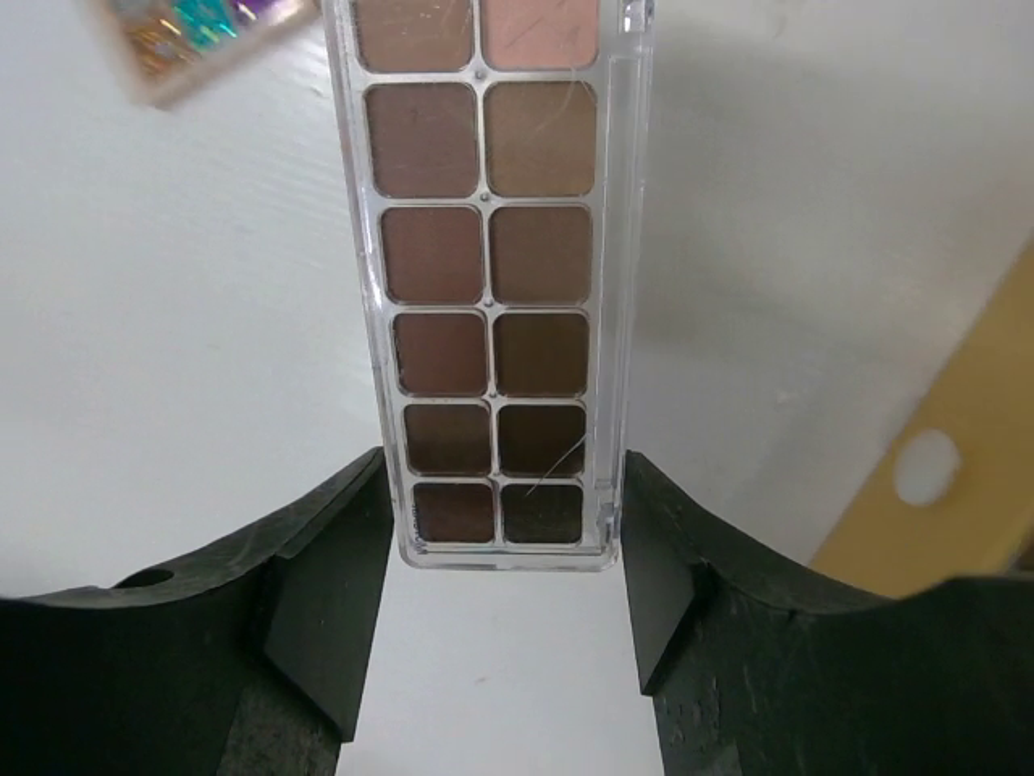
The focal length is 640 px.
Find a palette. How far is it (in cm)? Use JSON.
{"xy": [493, 113], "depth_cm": 10.9}
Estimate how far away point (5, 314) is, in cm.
25.2
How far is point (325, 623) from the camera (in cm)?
9.5
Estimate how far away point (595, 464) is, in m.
0.141
